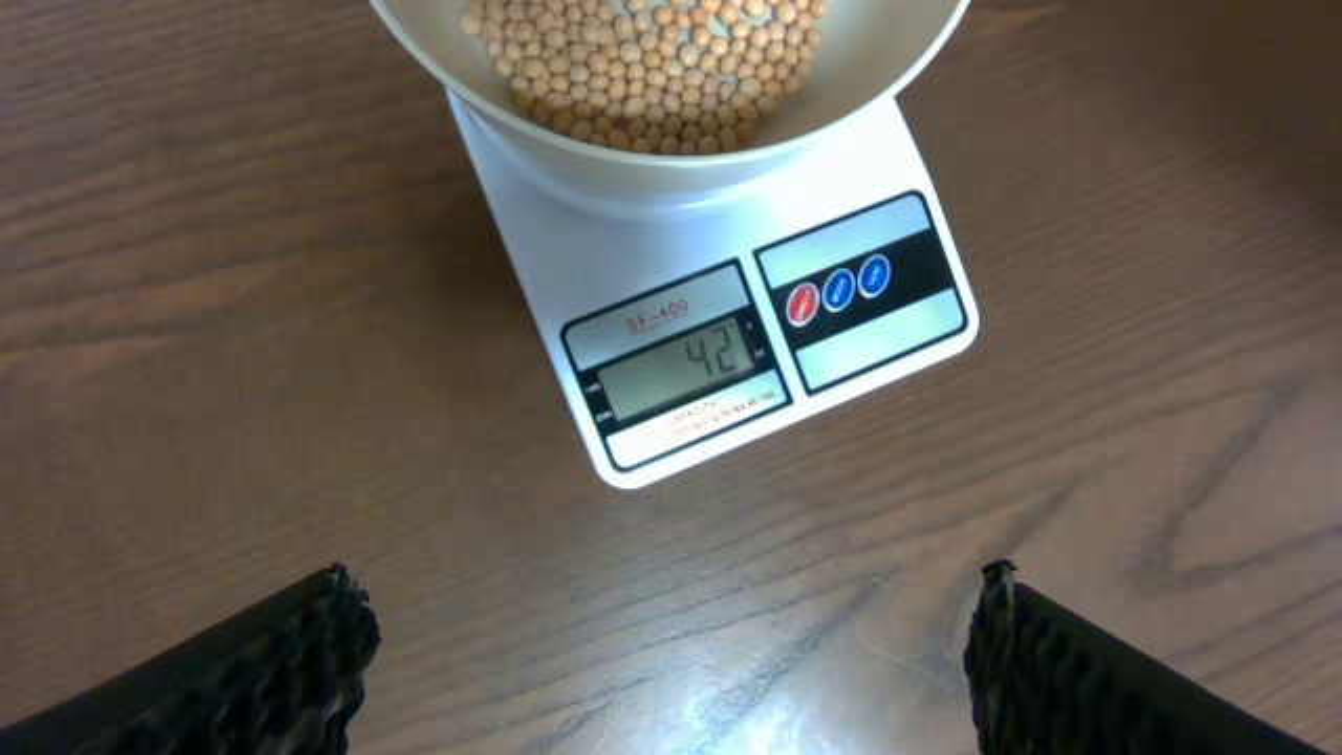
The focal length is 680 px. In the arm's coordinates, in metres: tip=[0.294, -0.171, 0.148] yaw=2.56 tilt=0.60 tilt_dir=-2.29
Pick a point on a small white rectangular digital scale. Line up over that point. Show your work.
Small white rectangular digital scale: at (728, 315)
Spot straight below the gripper: (636, 528)
Offset right in the image ≈ 0.031 m
Offset up in the image ≈ 0.075 m
Image right, in the arm's axes = (cos(yaw), sin(yaw)) = (cos(2.56), sin(2.56)) = (-0.836, 0.549)
Image up, in the arm's axes = (-sin(yaw), cos(yaw)) = (-0.549, -0.836)
Move = offset right × image right + offset up × image up = 0.031 × (-0.836, 0.549) + 0.075 × (-0.549, -0.836) = (-0.067, -0.046) m
Goal = tip + move = (0.294, -0.171) + (-0.067, -0.046) = (0.227, -0.217) m
Distance to move = √((-0.067)² + (-0.046)²) = 0.081 m
Lined up before the move (within 0.02 m)? 0.081 ≥ 0.02, so no
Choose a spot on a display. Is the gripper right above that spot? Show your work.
Display: at (701, 359)
Spot straight below the gripper: (636, 528)
Offset right in the image ≈ 0.021 m
Offset up in the image ≈ 0.059 m
Image right, in the arm's axes = (cos(yaw), sin(yaw)) = (cos(2.56), sin(2.56)) = (-0.836, 0.549)
Image up, in the arm's axes = (-sin(yaw), cos(yaw)) = (-0.549, -0.836)
Move = offset right × image right + offset up × image up = 0.021 × (-0.836, 0.549) + 0.059 × (-0.549, -0.836) = (-0.050, -0.038) m
Goal = tip + move = (0.294, -0.171) + (-0.050, -0.038) = (0.244, -0.209) m
Distance to move = √((-0.050)² + (-0.038)²) = 0.063 m
Lined up (within 0.02 m)? 0.063 ≥ 0.02, so no
